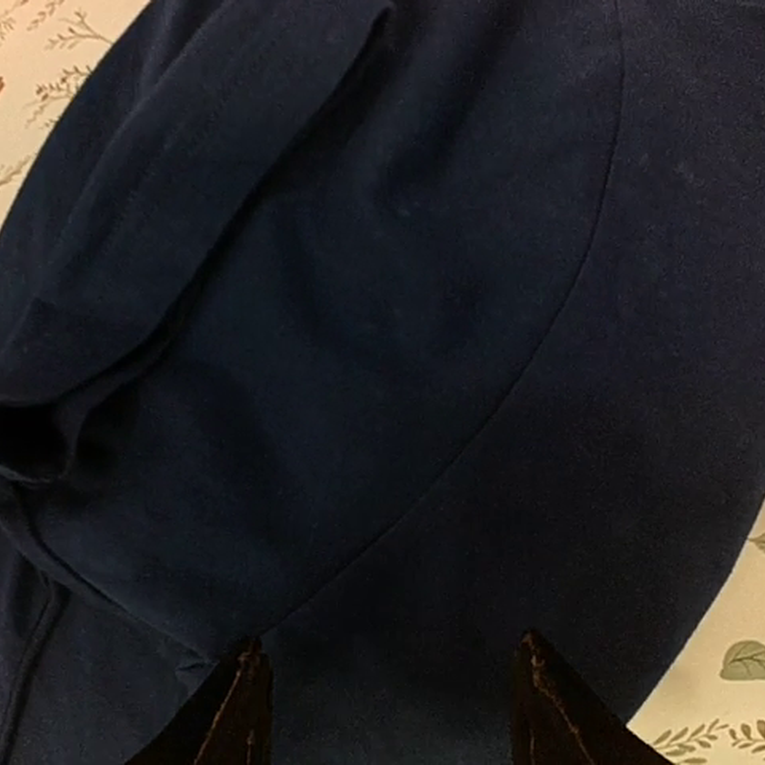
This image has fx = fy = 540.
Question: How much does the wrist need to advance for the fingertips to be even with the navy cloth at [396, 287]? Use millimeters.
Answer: 56

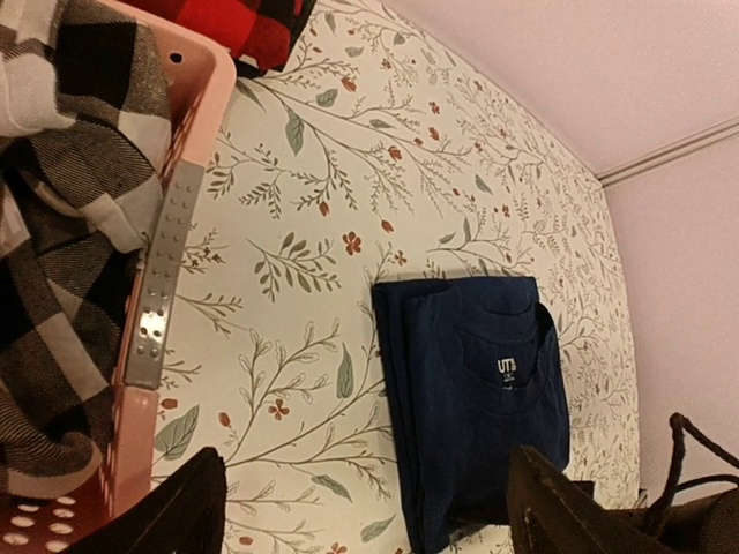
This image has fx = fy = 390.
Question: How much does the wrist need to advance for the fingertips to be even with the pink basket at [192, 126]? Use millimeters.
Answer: 80

